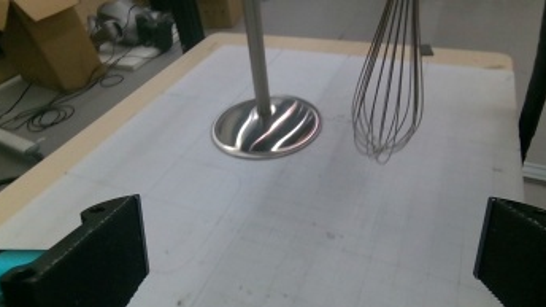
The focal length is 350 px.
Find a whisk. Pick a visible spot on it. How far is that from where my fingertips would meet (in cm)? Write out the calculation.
Where the fingertips would meet: pixel (305, 213), depth ≈ 11.4 cm
Whisk: pixel (386, 107), depth ≈ 46.7 cm
Forward = object depth − fingertip depth = 46.7 − 11.4 = 35.3 cm
Right of the fingertips ≈ 14.0 cm
Down from the fingertips ≈ -12.1 cm
Distance = √(forward² + right² + down²) = √(35.3² + 14.0² + (-12.1)²) = 39.9 cm
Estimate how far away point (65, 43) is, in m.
1.818
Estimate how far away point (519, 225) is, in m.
0.068
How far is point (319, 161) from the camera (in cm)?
40.2
